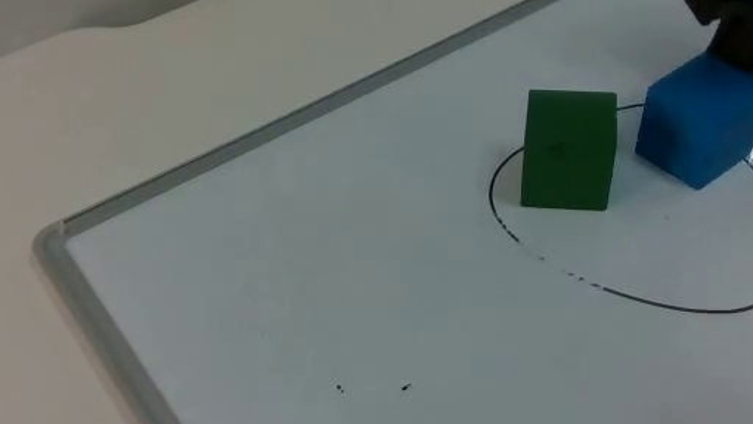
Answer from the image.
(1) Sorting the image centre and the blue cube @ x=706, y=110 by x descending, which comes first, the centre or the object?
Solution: The object.
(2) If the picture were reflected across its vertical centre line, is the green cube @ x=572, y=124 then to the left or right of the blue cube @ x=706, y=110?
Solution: Right.
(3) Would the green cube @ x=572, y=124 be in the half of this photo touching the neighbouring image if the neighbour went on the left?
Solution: No.
